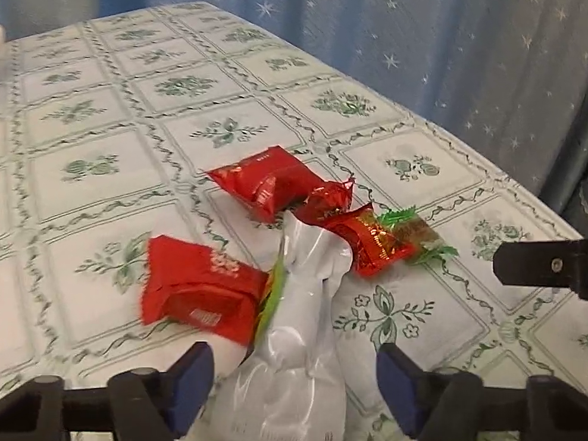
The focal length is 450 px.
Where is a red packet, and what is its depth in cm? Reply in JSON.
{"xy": [197, 287], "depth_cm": 18.2}
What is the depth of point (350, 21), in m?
0.719
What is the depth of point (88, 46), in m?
0.427
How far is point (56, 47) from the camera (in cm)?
42.9
